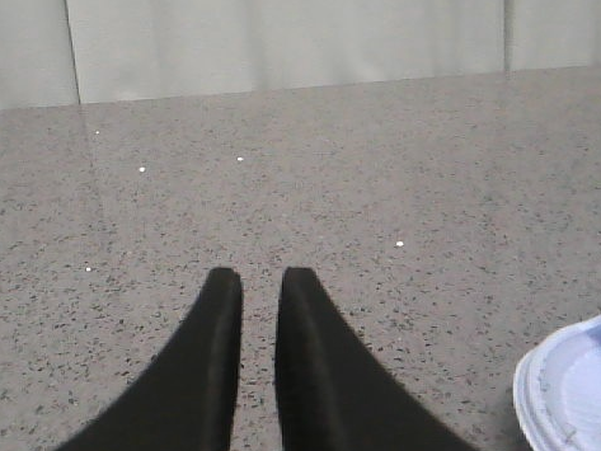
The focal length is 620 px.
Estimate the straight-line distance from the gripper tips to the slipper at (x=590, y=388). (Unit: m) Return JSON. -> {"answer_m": 0.145}
